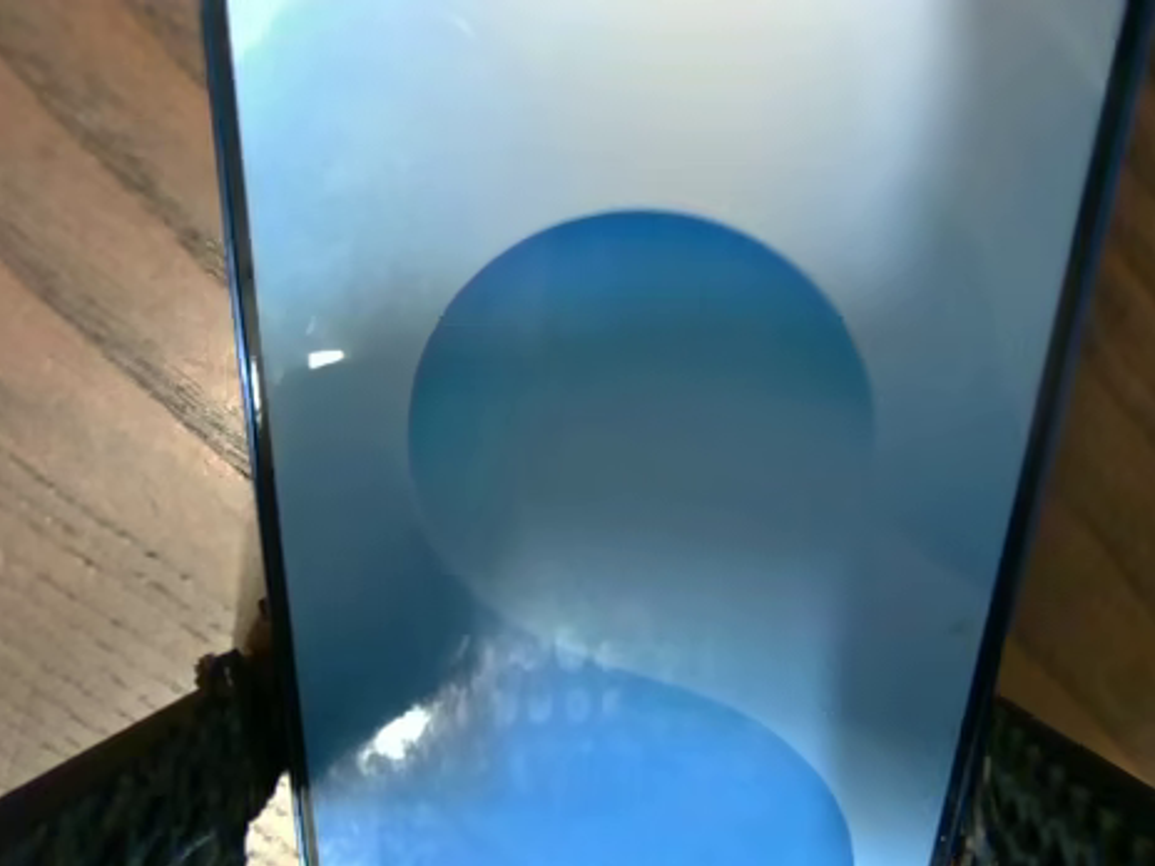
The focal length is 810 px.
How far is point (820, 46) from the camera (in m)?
0.066
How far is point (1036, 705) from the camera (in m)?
0.095
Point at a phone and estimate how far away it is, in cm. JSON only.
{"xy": [660, 245], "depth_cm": 7.2}
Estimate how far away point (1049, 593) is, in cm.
9.0
